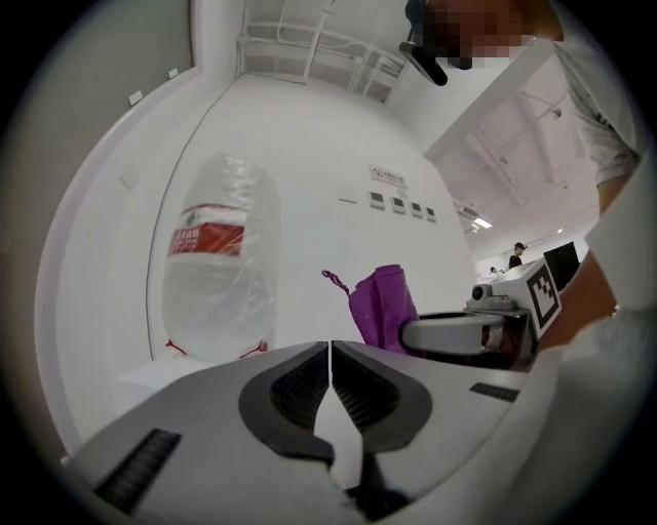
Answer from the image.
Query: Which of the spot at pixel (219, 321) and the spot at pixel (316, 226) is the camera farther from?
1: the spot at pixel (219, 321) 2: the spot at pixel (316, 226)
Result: 2
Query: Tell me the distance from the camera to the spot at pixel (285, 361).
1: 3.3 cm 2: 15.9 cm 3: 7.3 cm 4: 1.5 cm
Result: 3
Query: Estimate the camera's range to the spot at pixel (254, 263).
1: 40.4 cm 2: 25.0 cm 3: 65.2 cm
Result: 2
